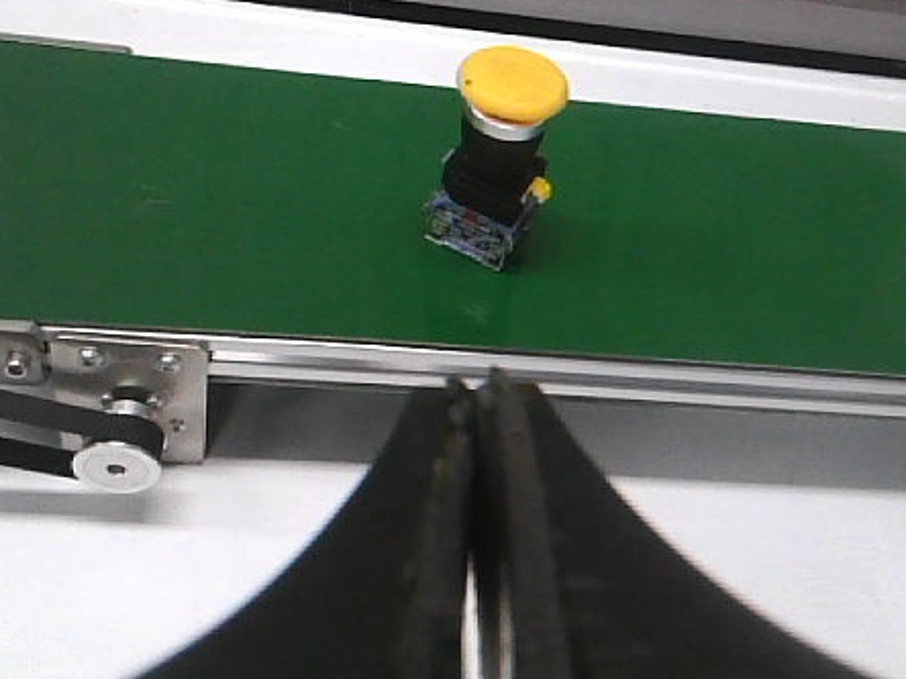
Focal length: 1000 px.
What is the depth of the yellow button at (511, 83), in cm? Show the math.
Physical size ≈ 3.5 cm
Opposite edges: (461, 74), (567, 95)
Apparent size = √((567 − 461)² + (95 − 74)²) = 108 px
Depth = focal length × physical size / apparent size = 1000 × 3.5 / 108 = 32.4 cm
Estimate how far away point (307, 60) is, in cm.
56.1
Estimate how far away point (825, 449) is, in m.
0.42
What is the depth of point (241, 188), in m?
0.38
